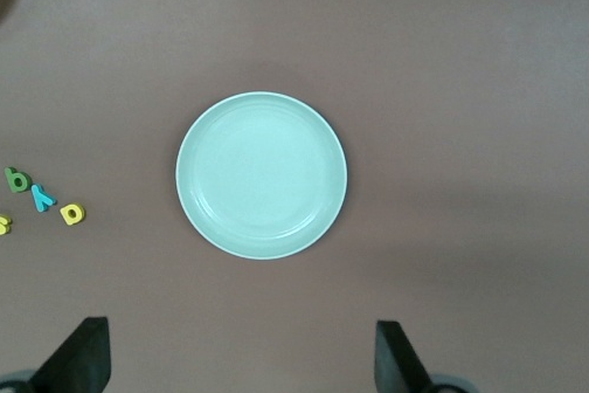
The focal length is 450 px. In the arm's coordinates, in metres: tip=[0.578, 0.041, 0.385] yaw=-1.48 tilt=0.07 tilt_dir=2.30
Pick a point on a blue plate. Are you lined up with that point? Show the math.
Blue plate: pixel (262, 163)
Going straight down, the gripper lands at: (282, 164)
Offset right in the picture ≈ -0.025 m
Offset up in the picture ≈ 0.001 m
Picture right, in the arm's axes = (cos(yaw), sin(yaw)) = (cos(-1.48), sin(-1.48)) = (0.091, -0.996)
Picture up, in the arm's axes = (-sin(yaw), cos(yaw)) = (0.996, 0.091)
Move = offset right × picture right + offset up × picture up = -0.025 × (0.091, -0.996) + 0.001 × (0.996, 0.091) = (-0.001, 0.025) m
Target = tip + move = (0.578, 0.041) + (-0.001, 0.025) = (0.577, 0.066) m
Length of the move = √((-0.001)² + 0.025²) = 0.025 m
Lined up (within 0.02 m)? 0.025 ≥ 0.02, so no
